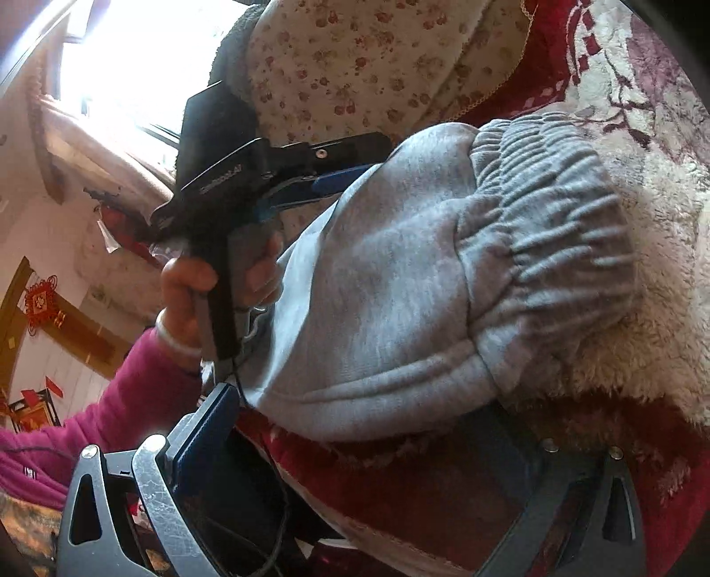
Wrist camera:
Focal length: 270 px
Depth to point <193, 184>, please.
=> 12.4 centimetres
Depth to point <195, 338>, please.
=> 21.2 centimetres
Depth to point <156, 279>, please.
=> 145.2 centimetres
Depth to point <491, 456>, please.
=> 9.3 centimetres
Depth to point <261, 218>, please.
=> 17.3 centimetres
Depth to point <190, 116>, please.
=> 12.4 centimetres
